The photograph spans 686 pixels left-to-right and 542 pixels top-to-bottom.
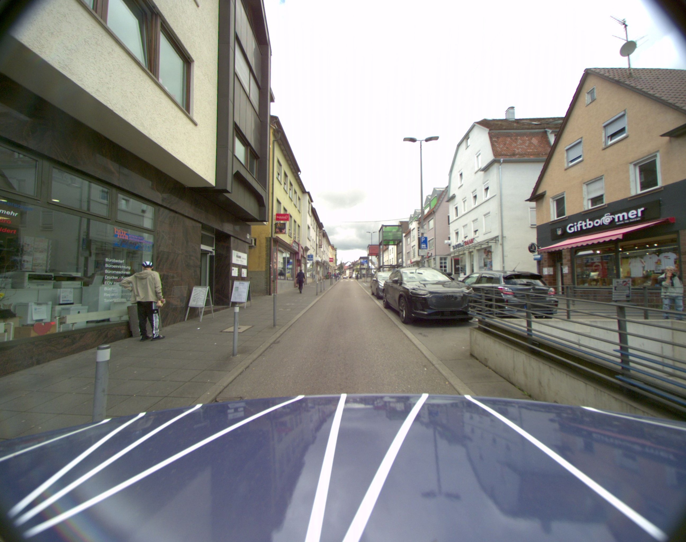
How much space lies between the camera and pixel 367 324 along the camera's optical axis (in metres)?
7.65

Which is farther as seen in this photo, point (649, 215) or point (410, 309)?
point (649, 215)

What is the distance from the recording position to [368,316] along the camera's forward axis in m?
8.97

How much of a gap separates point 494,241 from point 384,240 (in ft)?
29.7

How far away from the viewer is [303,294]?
16738 mm

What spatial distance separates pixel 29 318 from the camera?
427cm

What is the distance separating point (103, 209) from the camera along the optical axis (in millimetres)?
5733

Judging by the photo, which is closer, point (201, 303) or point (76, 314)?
point (76, 314)

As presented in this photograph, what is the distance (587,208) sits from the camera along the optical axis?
12.4m

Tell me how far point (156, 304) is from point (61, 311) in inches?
66.4

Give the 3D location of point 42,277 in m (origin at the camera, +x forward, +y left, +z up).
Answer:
(5.26, 6.60, -0.08)

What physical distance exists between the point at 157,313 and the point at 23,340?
67.8 inches

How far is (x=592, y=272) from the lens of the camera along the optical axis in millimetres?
12721

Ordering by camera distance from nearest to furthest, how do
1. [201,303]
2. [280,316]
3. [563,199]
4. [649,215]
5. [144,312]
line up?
[144,312], [201,303], [280,316], [649,215], [563,199]

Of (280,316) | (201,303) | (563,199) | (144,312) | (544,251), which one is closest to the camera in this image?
(144,312)

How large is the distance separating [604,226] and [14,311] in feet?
64.4

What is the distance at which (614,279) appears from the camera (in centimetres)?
1134

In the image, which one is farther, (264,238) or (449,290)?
(264,238)

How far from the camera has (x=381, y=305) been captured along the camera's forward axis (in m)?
11.3

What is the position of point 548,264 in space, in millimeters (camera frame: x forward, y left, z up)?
(14822, -12566, 584)

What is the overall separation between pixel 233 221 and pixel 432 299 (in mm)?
8276

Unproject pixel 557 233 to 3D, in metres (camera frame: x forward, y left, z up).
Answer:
(13.99, -12.38, 2.32)

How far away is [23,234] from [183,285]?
218 inches
